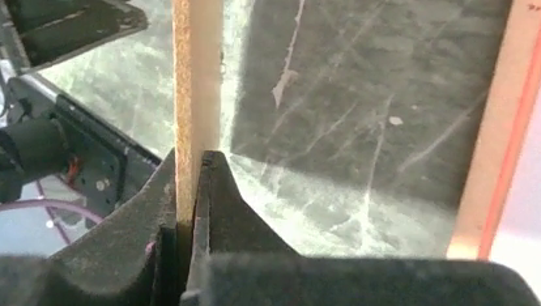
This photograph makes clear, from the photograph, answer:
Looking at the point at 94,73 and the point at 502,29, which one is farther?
the point at 94,73

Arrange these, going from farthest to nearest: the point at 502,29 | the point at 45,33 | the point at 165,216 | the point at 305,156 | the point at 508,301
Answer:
the point at 305,156
the point at 45,33
the point at 502,29
the point at 165,216
the point at 508,301

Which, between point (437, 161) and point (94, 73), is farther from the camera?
point (94, 73)

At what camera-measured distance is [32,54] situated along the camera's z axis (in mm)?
332

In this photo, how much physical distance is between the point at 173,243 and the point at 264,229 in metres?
0.015

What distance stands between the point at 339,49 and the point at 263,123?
8.8cm

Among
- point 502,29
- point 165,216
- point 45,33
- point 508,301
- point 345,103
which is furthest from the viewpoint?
point 345,103

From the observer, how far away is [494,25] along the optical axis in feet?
1.010

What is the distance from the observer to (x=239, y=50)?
41.5cm

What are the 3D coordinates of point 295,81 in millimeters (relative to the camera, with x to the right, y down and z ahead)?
(17, -50, 395)

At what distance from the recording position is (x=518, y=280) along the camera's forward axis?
0.118ft

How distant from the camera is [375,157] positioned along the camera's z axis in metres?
0.377

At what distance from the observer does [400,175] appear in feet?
1.214

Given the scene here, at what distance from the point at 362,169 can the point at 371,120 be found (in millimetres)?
35

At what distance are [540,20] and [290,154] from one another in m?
0.193

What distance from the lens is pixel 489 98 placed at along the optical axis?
0.304 metres

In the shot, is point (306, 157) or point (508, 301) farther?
point (306, 157)

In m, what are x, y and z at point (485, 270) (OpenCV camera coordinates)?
(0.013, 0.007, 0.036)

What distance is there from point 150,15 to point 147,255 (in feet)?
1.354

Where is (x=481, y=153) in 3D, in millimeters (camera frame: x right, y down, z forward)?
(112, -1, 316)

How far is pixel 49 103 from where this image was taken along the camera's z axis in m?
0.581

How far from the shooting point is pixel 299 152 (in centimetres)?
41.2

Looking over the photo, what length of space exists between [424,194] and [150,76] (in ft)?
0.815
